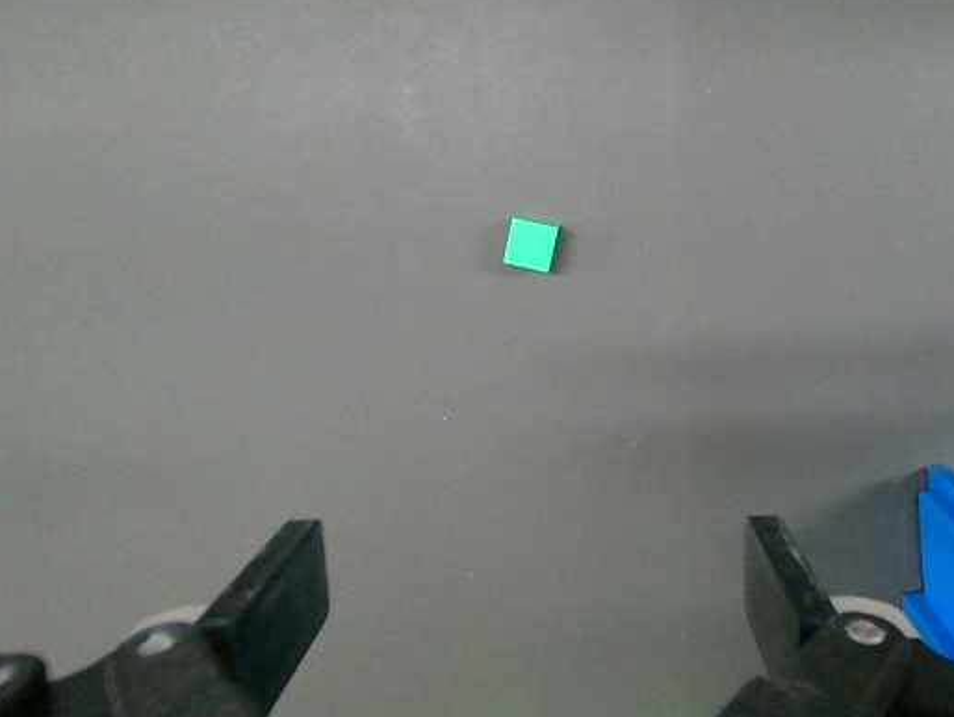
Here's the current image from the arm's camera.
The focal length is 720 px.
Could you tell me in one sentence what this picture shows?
A small green cube sits on a plain grey surface, with two black gripper fingers at the bottom and part of a blue object at the right edge.
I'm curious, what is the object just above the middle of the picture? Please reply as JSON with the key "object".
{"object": "green cube"}
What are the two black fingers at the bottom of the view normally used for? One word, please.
Gripping
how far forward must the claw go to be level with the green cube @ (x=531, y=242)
approximately 38.7 centimetres
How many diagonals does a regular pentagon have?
Five diagonals
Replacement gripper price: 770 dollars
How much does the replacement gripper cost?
770 dollars
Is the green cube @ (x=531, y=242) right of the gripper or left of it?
left
